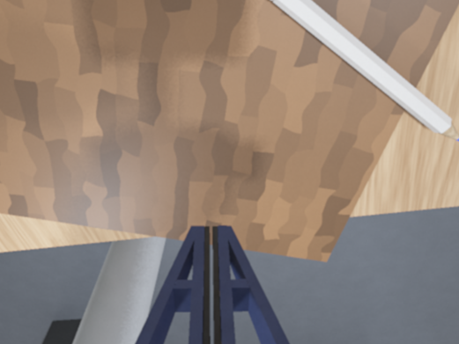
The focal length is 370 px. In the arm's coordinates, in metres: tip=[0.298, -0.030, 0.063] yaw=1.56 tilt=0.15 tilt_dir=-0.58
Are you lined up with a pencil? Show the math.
Pencil: at (351, 50)
Spot straight below the gripper: (227, 75)
Error right in the image: about 0.056 m
Error up in the image: about 0.017 m
Image right, in the arm's axes = (cos(yaw), sin(yaw)) = (cos(1.56), sin(1.56)) = (0.011, 1.000)
Image up, in the arm's axes = (-sin(yaw), cos(yaw)) = (-1.000, 0.011)
Move = error right * image right + error up * image up = 0.056 * (0.011, 1.000) + 0.017 * (-1.000, 0.011) = (-0.016, 0.056) m
New position = tip + move = (0.298, -0.030) + (-0.016, 0.056) = (0.282, 0.026) m
Length of the move = sqrt((-0.016)^2 + 0.056^2) = 0.058 m
Lined up (within 0.02 m)? 0.058 >= 0.02, so no
